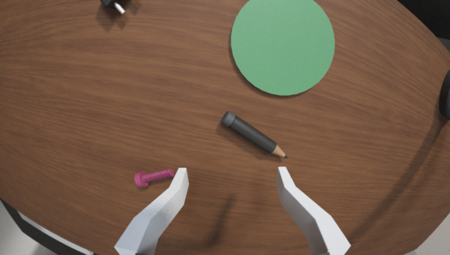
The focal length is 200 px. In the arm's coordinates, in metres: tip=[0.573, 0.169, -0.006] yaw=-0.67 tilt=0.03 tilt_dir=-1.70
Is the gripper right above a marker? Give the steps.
Marker: pixel (251, 134)
Going straight down, the gripper lands at: (230, 139)
Error right in the picture ≈ 0.020 m
Error up in the picture ≈ 0.013 m
Picture right, in the arm's axes = (cos(yaw), sin(yaw)) = (cos(-0.67), sin(-0.67)) = (0.784, -0.621)
Picture up, in the arm's axes = (-sin(yaw), cos(yaw)) = (0.621, 0.784)
Move = error right × picture right + error up × picture up = 0.020 × (0.784, -0.621) + 0.013 × (0.621, 0.784) = (0.024, -0.002) m
Target = tip + move = (0.573, 0.169) + (0.024, -0.002) = (0.597, 0.167) m
Length of the move = √(0.024² + (-0.002)²) = 0.024 m
Lined up (within 0.02 m)? 0.024 ≥ 0.02, so no
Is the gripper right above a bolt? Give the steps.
Bolt: pixel (145, 178)
Going straight down, the gripper lands at: (230, 139)
Error right in the picture ≈ -0.103 m
Error up in the picture ≈ -0.046 m
Picture right, in the arm's axes = (cos(yaw), sin(yaw)) = (cos(-0.67), sin(-0.67)) = (0.784, -0.621)
Picture up, in the arm's axes = (-sin(yaw), cos(yaw)) = (0.621, 0.784)
Move = error right × picture right + error up × picture up = -0.103 × (0.784, -0.621) + (-0.046) × (0.621, 0.784) = (-0.109, 0.028) m
Target = tip + move = (0.573, 0.169) + (-0.109, 0.028) = (0.464, 0.197) m
Length of the move = √((-0.109)² + 0.028²) = 0.113 m
Lined up (within 0.02 m)? 0.113 ≥ 0.02, so no
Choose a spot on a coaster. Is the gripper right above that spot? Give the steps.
Coaster: pixel (283, 44)
Going straight down, the gripper lands at: (230, 139)
Error right in the picture ≈ 0.048 m
Error up in the picture ≈ 0.097 m
Picture right, in the arm's axes = (cos(yaw), sin(yaw)) = (cos(-0.67), sin(-0.67)) = (0.784, -0.621)
Picture up, in the arm's axes = (-sin(yaw), cos(yaw)) = (0.621, 0.784)
Move = error right × picture right + error up × picture up = 0.048 × (0.784, -0.621) + 0.097 × (0.621, 0.784) = (0.098, 0.046) m
Target = tip + move = (0.573, 0.169) + (0.098, 0.046) = (0.671, 0.215) m
Length of the move = √(0.098² + 0.046²) = 0.108 m
Lined up (within 0.02 m)? 0.108 ≥ 0.02, so no
